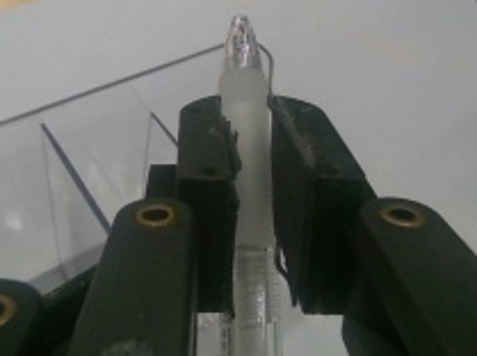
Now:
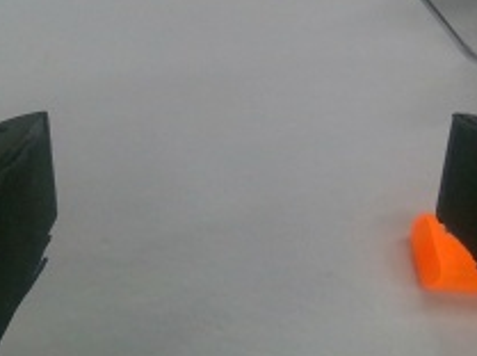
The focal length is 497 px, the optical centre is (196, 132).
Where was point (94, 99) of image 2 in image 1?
out of view
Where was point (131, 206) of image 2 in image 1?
out of view
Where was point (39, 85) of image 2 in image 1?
out of view
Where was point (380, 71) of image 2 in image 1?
out of view
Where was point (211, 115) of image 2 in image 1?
out of view
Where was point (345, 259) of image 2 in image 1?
out of view
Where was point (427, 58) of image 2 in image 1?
out of view
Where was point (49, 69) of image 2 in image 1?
out of view
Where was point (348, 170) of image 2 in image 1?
out of view
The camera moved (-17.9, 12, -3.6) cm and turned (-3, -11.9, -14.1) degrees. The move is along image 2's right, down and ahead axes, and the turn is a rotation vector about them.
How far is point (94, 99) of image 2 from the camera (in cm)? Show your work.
Match in image 1: out of view, so can't triangulate
Depth by eye ≈ 19.0 cm
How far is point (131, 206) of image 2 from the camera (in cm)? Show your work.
Match in image 1: out of view, so can't triangulate
Depth by eye ≈ 16.6 cm
